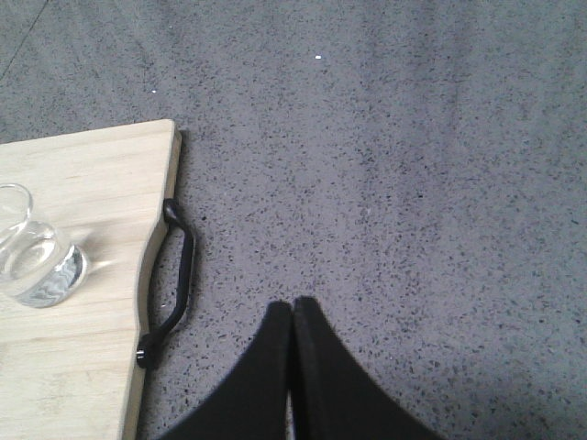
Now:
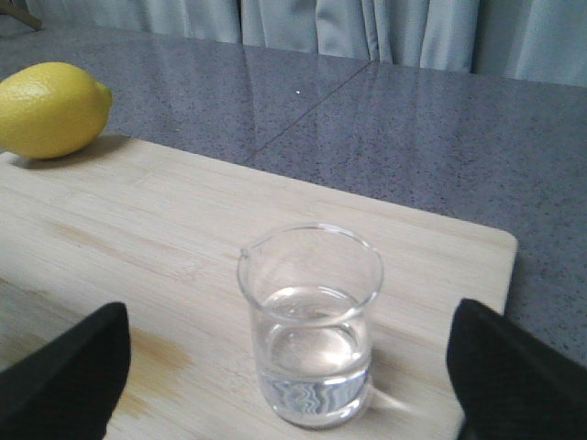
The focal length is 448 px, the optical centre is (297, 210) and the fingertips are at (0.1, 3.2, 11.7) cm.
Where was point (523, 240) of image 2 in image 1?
[190, 117]
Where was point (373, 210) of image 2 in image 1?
[73, 143]
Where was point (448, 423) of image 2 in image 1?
[136, 258]
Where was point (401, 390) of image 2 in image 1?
[107, 255]
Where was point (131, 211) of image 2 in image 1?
out of view
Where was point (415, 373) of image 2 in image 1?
[115, 241]
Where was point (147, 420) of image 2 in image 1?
out of view
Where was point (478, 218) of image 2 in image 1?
[160, 112]
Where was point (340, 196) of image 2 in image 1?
[45, 143]
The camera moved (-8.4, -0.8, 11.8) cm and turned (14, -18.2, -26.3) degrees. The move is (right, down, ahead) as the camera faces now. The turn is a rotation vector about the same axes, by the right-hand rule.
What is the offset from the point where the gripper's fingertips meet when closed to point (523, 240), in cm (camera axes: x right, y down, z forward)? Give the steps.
In image 1: (190, 117)
Lens distortion: small
Without the rotation = (190, 117) rotated by (-14, 18.2, 26.3) degrees = (357, 221)
Shift in x = 357 − 523 = -166 px
Pixels from centre = 357 − 297 = 60 px
Depth = (focal length × move right − pixels from centre × move ahead) ÷ shift = (448 × (-8.4) − 60 × 11.8) ÷ (-166) = (-3763.2 − 708) ÷ (-166) = -4471.2 ÷ (-166) = 26.9 cm
Right of the camera ≈ 13.4 cm
Down from the camera ≈ 1.8 cm
Offset = (right, down, depth) − fingertips = (13.4, 1.8, 26.9) − (0.1, 3.2, 11.7) = (13.3, -1.4, 15.2) cm
Would the fingertips close on that exact spot? no
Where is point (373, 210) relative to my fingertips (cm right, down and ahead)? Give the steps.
In image 1: (73, 143)
Lens distortion: small
Without the rotation = (73, 143) rotated by (-14, 18.2, 26.3) degrees = (253, 199)
Shift in x = 253 − 373 = -120 px
Pixels from centre = 253 − 297 = -44 px
Depth = (focal length × move right − pixels from centre × move ahead) ÷ shift = (448 × (-8.4) − (-44) × 11.8) ÷ (-120) = (-3763.2 − (-519.2)) ÷ (-120) = -3244 ÷ (-120) = 27.0 cm
Right of the camera = (x − centre x) × depth ÷ focal length = (373 − 297) × 27.0 ÷ 448 = 4.6 cm
Down from the camera = (y − centre y) × depth ÷ focal length = (210 − 210) × 27.0 ÷ 448 = 0.0 cm
Offset = (right, down, depth) − fingertips = (4.6, 0.0, 27.0) − (0.1, 3.2, 11.7) = (4.5, -3.2, 15.3) cm
Would the fingertips close on that exact spot? no
